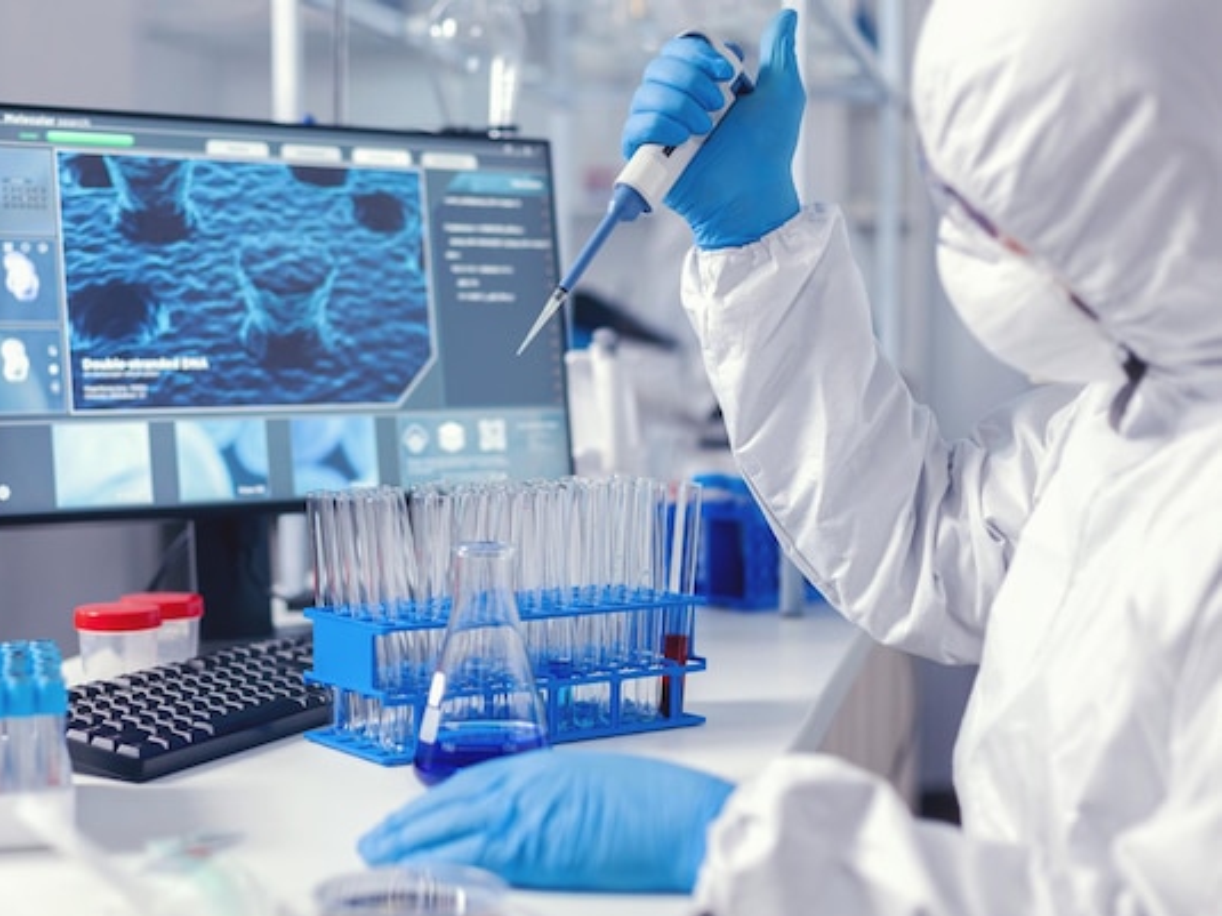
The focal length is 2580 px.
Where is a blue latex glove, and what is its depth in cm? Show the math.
Location: (560, 823)
Edge pixels: (359, 841), (716, 814)
Apparent size = √((716 - 359)² + (841 - 814)²) = 358 px
Actual size ≈ 18.9 cm
Distance = focal length × actual size / apparent size = 2580 × 18.9 / 358 = 136.2 cm
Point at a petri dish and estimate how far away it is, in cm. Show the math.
Location: (412, 903)
Edge pixels: (318, 908), (505, 896)
Apparent size = √((505 - 318)² + (908 - 896)²) = 187 px
Actual size ≈ 9.5 cm
Distance = focal length × actual size / apparent size = 2580 × 9.5 / 187 = 131.1 cm
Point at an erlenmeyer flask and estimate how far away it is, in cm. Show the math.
Location: (480, 672)
Edge pixels: (471, 764), (492, 542)
Apparent size = √((492 - 471)² + (764 - 542)²) = 223 px
Actual size ≈ 13.2 cm
Distance = focal length × actual size / apparent size = 2580 × 13.2 / 223 = 152.7 cm
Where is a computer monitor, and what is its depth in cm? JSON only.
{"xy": [250, 323], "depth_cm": 196.3}
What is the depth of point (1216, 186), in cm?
141.7
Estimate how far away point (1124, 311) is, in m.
1.461
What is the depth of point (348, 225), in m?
2.018
